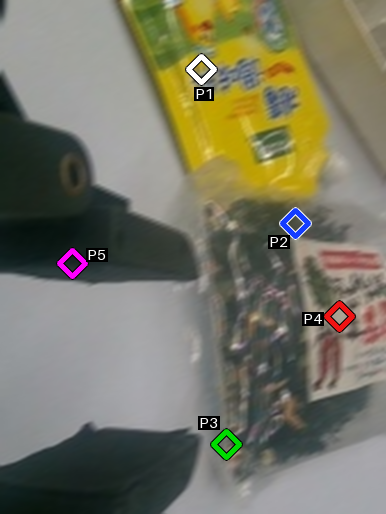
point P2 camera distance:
31.6 cm
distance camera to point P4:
31.7 cm
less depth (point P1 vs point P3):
point P3
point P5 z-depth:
7.4 cm
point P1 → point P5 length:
26.2 cm
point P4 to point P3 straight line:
11.6 cm
